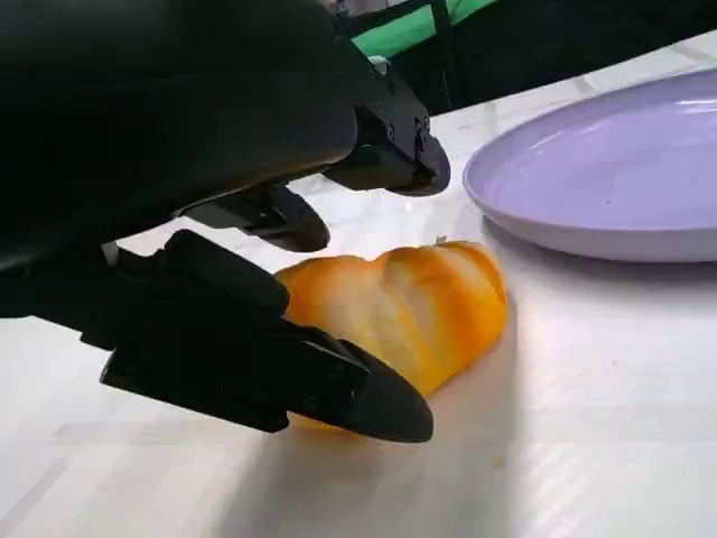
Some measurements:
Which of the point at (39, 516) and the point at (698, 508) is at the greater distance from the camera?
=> the point at (39, 516)
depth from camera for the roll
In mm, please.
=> 138 mm
